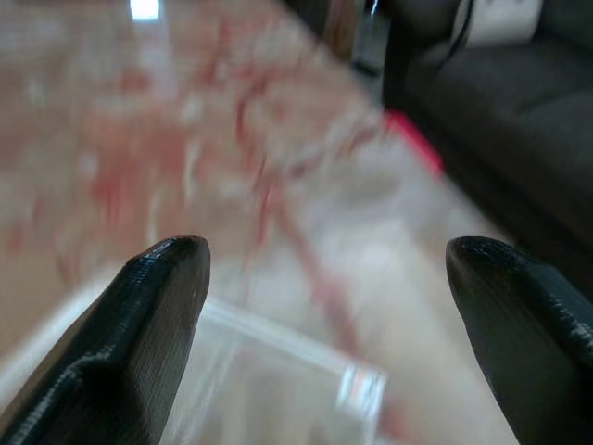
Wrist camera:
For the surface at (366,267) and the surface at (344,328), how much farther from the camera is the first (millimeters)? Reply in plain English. By about 33 mm.
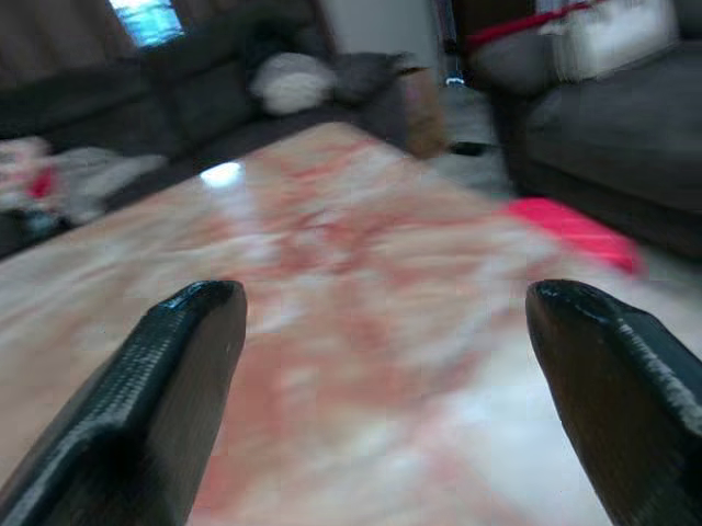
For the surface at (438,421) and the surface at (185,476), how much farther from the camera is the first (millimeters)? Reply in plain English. By about 161 mm.
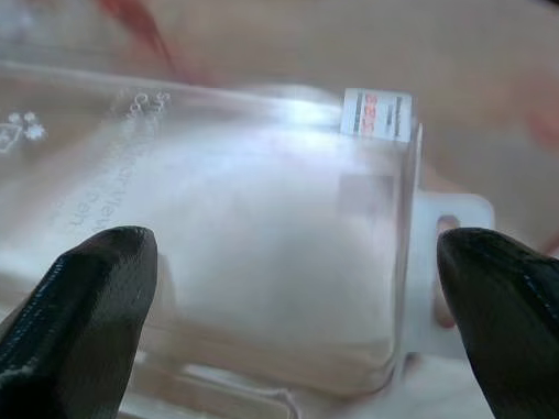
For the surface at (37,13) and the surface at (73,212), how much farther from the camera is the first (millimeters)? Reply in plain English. By about 85 mm.
